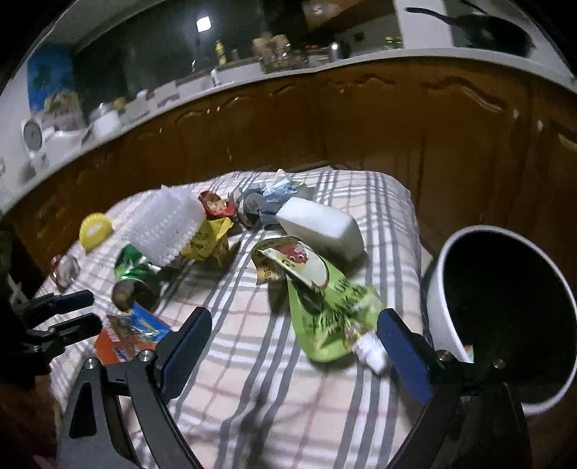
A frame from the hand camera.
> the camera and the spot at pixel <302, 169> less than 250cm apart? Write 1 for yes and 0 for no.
1
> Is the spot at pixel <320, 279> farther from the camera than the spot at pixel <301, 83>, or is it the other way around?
Farther: the spot at pixel <301, 83>
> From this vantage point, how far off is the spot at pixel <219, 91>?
The depth is 111.1cm.
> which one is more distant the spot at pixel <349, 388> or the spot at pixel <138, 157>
I think the spot at pixel <138, 157>.
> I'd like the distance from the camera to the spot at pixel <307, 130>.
Somewhere near 140.2cm.
